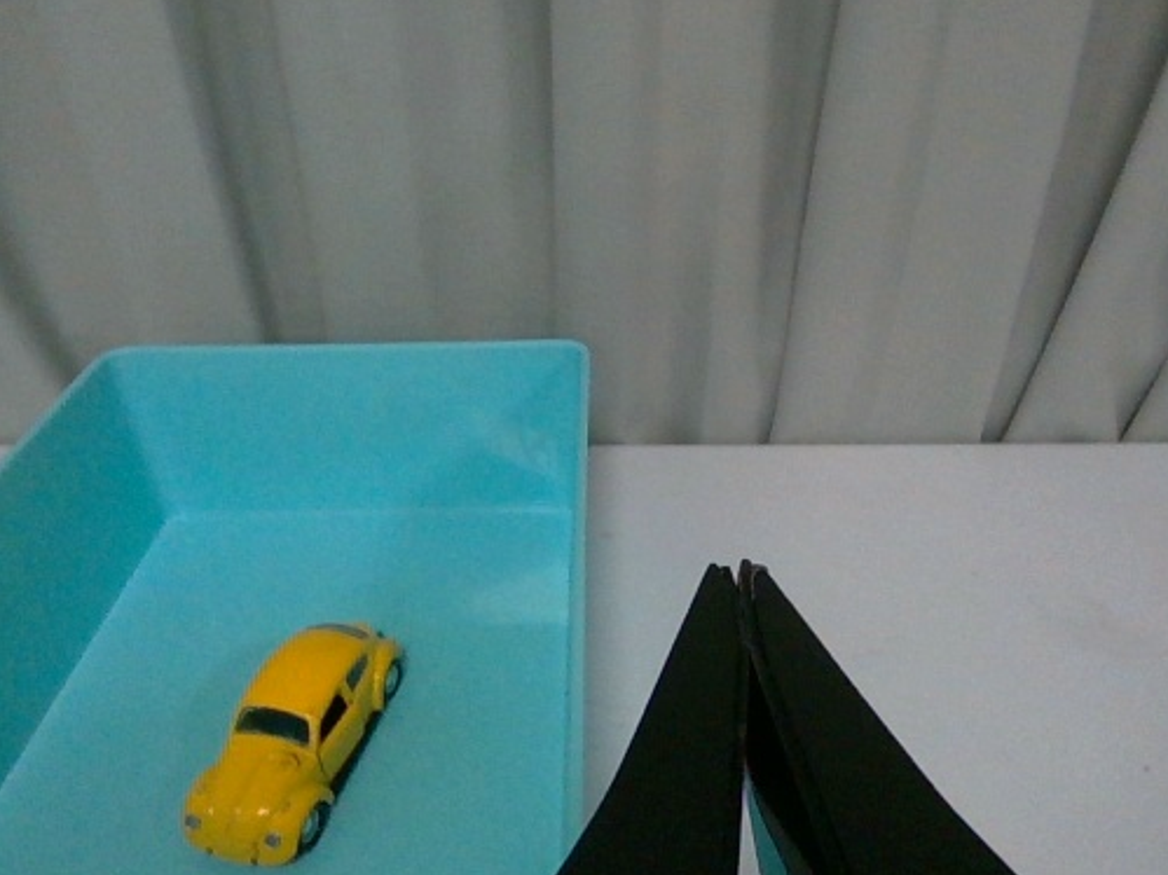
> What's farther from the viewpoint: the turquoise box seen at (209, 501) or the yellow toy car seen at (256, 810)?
The turquoise box
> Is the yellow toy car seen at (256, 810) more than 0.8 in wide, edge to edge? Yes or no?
Yes
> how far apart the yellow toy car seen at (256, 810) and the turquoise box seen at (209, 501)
21.8 cm
